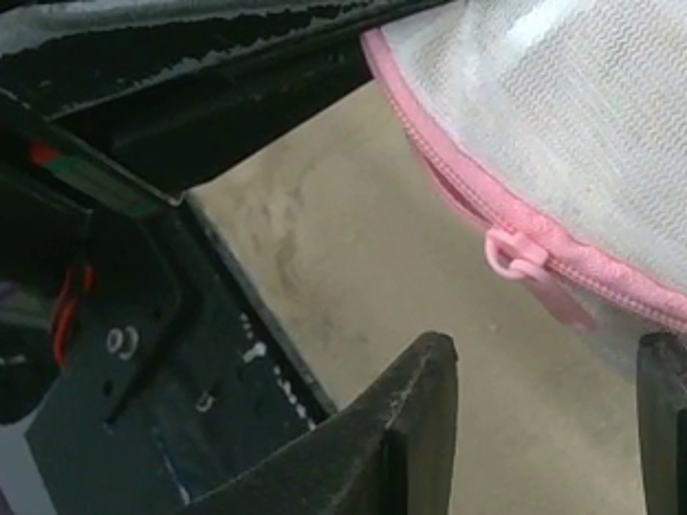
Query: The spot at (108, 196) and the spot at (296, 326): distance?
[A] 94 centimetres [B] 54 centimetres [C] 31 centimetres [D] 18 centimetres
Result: [D]
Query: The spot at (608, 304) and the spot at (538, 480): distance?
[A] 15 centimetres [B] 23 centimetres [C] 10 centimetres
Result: [A]
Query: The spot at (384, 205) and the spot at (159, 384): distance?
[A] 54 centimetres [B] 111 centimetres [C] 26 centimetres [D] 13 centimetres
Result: [D]
